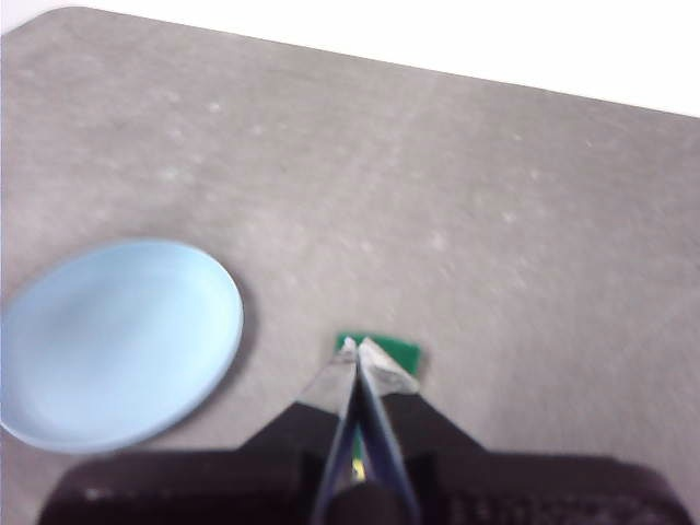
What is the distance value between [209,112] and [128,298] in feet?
1.002

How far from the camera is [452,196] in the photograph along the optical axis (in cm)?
54.7

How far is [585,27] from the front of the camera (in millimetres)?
621

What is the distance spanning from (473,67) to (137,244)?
1.685ft

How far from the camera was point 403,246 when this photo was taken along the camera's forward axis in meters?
0.499

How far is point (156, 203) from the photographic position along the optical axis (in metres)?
0.537

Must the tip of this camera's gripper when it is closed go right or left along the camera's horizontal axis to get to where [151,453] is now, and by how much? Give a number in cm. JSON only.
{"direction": "left", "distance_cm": 2.4}

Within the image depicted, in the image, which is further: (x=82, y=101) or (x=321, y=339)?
(x=82, y=101)

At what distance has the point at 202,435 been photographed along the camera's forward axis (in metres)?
0.374

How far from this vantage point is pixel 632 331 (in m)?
0.433

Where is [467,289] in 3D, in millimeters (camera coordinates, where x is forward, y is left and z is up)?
(463, -102, -27)

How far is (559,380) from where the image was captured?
404mm

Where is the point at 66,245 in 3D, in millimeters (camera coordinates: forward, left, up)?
(498, 294, 16)

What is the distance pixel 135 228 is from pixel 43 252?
8.8 centimetres

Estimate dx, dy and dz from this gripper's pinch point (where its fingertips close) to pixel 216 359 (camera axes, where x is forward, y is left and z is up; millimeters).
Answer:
(271, 117, -55)

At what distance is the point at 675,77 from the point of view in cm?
62.6

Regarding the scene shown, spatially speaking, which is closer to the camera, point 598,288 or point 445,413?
point 445,413

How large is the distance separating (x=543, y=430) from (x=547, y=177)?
305 mm

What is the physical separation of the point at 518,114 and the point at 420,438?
643 millimetres

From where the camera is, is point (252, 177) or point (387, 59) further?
point (387, 59)

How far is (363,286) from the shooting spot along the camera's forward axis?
0.466m

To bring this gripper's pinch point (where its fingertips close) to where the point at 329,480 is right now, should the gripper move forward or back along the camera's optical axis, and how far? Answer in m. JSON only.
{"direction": "back", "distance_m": 0.050}

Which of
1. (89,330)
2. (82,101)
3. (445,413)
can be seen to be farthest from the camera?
(82,101)

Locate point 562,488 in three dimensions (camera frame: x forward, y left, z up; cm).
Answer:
(5.4, -2.2, -2.5)

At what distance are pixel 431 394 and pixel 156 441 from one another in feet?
0.698

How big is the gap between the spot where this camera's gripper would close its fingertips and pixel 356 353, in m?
0.010

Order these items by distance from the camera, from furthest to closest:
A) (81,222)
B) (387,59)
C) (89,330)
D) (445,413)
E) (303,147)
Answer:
(387,59) → (303,147) → (81,222) → (89,330) → (445,413)
